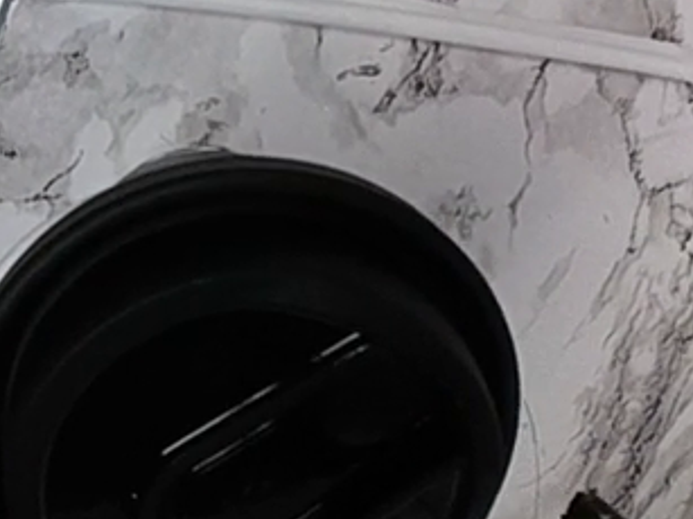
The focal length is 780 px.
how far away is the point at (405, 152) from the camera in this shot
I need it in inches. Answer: 9.0
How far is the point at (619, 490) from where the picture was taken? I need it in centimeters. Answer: 28.8
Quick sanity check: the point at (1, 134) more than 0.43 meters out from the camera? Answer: No.
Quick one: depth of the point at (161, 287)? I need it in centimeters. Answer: 9.3
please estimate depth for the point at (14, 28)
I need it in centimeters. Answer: 19.4
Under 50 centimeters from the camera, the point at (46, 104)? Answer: Yes.
